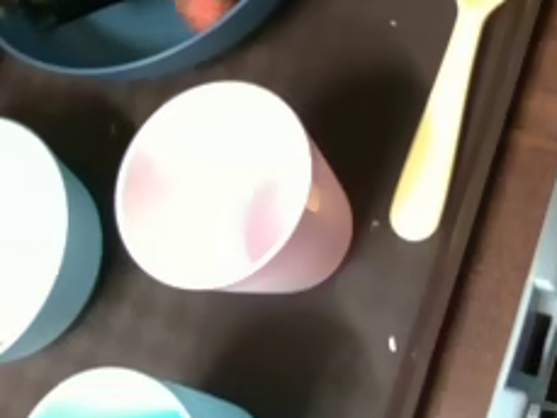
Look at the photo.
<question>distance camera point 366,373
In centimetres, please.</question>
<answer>33.4 centimetres</answer>
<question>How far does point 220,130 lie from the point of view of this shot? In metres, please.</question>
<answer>0.313 metres</answer>
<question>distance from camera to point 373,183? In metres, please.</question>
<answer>0.353 metres</answer>
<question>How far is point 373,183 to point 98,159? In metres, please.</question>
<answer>0.149 metres</answer>
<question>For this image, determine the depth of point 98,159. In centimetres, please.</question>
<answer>41.6 centimetres</answer>
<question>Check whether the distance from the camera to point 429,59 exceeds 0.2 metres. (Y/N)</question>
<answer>Y</answer>
